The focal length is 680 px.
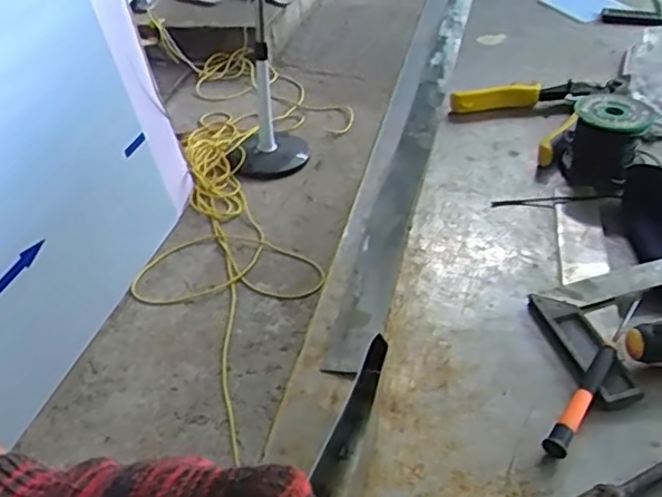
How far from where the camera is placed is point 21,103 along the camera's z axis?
193.3cm

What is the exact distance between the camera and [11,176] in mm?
1998

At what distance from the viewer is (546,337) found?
498 mm

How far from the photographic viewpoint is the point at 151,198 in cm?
189.5

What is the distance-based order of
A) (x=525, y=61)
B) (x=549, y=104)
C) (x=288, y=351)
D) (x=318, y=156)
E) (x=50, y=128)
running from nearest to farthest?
(x=549, y=104)
(x=525, y=61)
(x=288, y=351)
(x=50, y=128)
(x=318, y=156)

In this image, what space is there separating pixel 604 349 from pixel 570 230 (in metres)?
0.160

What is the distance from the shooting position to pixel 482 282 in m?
0.558

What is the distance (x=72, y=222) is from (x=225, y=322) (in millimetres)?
652

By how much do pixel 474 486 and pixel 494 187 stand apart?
13.34 inches

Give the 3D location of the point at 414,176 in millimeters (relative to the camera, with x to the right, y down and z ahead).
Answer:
(82, -71, 671)

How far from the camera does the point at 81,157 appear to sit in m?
1.925

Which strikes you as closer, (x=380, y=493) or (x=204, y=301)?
(x=380, y=493)

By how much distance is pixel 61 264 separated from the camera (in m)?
2.027

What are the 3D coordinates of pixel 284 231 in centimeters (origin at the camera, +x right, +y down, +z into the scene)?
(-13.1, -4.9, 193.1)

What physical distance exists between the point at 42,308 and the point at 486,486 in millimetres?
1893

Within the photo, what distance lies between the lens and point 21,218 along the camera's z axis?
202.4 centimetres

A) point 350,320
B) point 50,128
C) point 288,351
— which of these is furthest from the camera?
point 50,128

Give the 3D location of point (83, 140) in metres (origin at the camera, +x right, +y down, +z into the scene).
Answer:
(-0.691, -0.300, 1.898)

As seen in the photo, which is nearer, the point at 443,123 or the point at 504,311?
the point at 504,311

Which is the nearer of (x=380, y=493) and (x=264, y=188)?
(x=380, y=493)

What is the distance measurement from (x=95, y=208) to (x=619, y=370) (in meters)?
1.747

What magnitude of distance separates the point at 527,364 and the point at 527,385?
0.021 metres

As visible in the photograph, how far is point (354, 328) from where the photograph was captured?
0.517m
